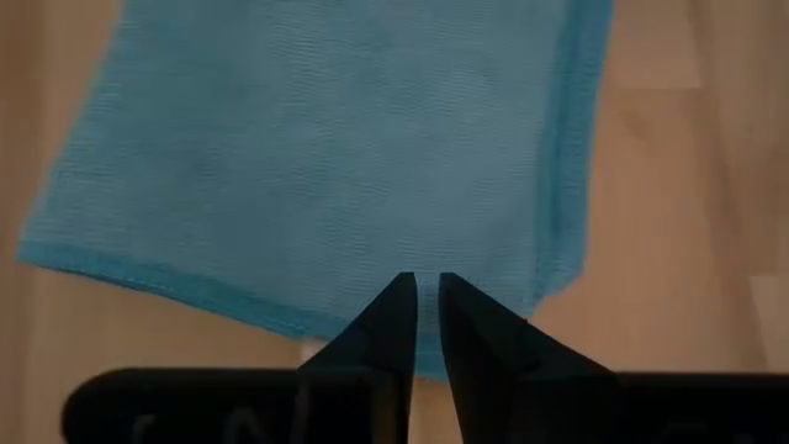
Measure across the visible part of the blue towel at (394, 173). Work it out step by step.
True size: about 16.6 cm
Edge pixels: (69, 138), (585, 195)
Apparent size = sqrt((585 - 69)^2 + (195 - 138)^2) = 519 px
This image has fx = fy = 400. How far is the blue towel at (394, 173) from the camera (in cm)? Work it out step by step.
Distance = focal length * true size / apparent size = 400 * 16.6 / 519 = 12.8 cm
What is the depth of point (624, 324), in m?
0.140
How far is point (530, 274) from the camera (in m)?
0.135
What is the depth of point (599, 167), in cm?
14.7
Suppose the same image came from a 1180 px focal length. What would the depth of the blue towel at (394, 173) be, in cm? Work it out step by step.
Distance = focal length * true size / apparent size = 1180 * 16.6 / 519 = 37.7 cm
